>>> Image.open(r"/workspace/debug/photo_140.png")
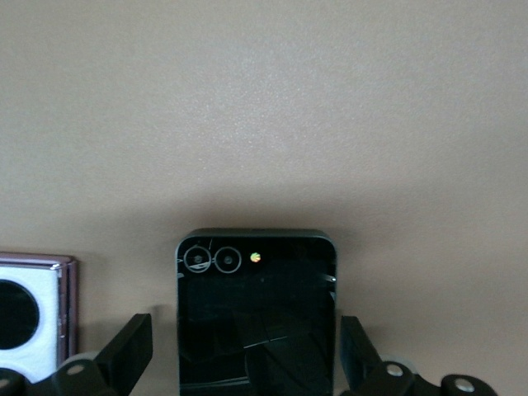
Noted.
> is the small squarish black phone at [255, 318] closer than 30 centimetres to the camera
yes
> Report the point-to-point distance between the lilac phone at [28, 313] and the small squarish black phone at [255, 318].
10.2 centimetres
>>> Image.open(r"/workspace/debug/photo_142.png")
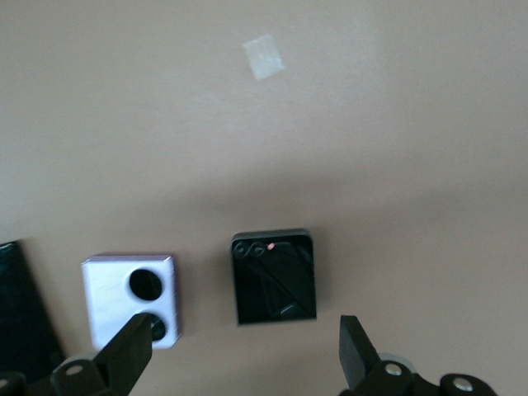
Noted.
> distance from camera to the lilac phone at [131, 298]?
27.8 centimetres
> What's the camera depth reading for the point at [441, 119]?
26.8 centimetres
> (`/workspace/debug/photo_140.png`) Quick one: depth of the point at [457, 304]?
15.8 centimetres
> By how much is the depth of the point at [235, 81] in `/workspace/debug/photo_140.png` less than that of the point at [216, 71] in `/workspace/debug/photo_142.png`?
11.1 centimetres
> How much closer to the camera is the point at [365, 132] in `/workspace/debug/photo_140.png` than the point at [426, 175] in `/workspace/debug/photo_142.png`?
12.7 centimetres
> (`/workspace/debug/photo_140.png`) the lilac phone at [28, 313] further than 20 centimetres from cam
no
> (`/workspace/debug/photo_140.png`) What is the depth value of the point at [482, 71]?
14.7 centimetres
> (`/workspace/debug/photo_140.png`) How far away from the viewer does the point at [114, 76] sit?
14.6 centimetres
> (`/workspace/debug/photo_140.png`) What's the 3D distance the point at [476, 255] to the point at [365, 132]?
8.2 centimetres
